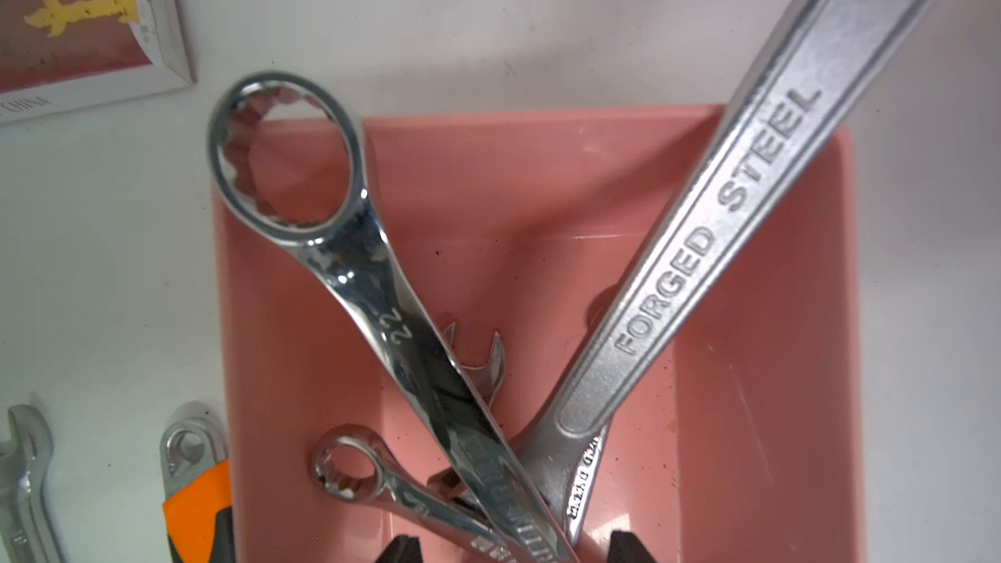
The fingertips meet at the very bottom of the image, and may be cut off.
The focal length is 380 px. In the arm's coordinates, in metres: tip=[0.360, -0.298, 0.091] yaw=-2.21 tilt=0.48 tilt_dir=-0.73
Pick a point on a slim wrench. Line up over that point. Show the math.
Slim wrench: pixel (340, 246)
Going straight down, the gripper lands at: (515, 510)
Error right in the image ~ -0.041 m
Error up in the image ~ 0.070 m
Image right, in the arm's axes = (cos(yaw), sin(yaw)) = (cos(-2.21), sin(-2.21)) = (-0.597, -0.803)
Image up, in the arm's axes = (-sin(yaw), cos(yaw)) = (0.803, -0.597)
Move = error right * image right + error up * image up = -0.041 * (-0.597, -0.803) + 0.070 * (0.803, -0.597) = (0.081, -0.009) m
New position = tip + move = (0.360, -0.298) + (0.081, -0.009) = (0.441, -0.307) m
Distance to move = sqrt(0.081**2 + (-0.009)**2) = 0.081 m
Lined up already (within 0.02 m)? 0.081 >= 0.02, so no
